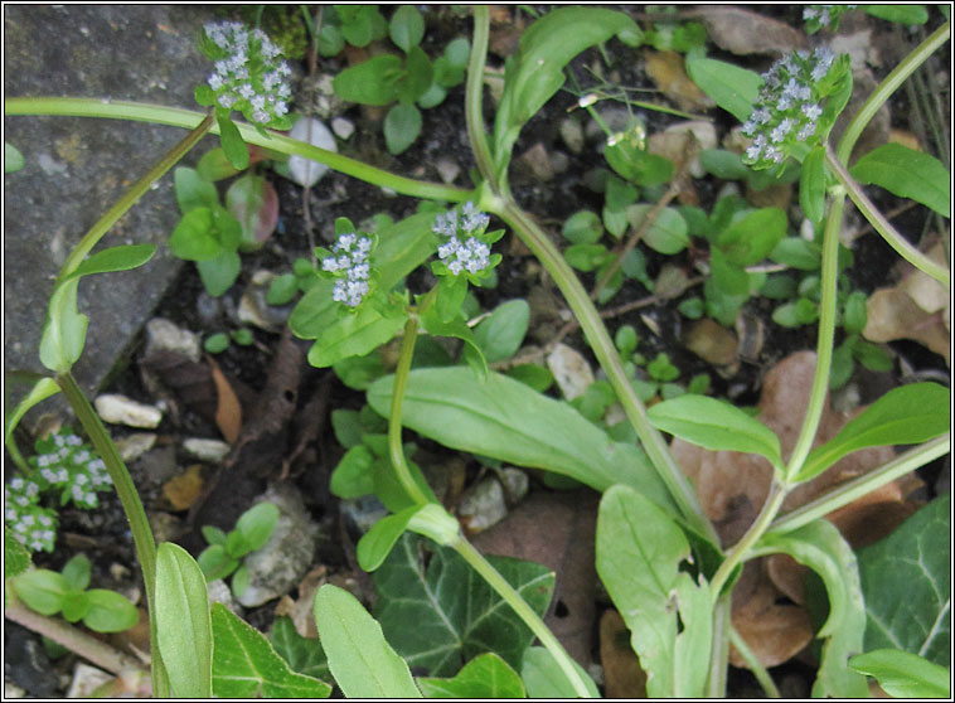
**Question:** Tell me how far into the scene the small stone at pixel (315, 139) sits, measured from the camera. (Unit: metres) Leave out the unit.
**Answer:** 0.217

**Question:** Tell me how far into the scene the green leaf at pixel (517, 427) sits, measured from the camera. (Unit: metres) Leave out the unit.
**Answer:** 0.193

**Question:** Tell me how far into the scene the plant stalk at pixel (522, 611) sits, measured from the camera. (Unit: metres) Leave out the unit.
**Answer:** 0.175

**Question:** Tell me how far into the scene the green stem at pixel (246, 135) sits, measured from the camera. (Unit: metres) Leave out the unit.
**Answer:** 0.175

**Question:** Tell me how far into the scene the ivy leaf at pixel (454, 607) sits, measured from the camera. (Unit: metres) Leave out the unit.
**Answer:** 0.195

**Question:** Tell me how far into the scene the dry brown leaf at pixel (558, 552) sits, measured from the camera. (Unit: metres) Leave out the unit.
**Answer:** 0.201

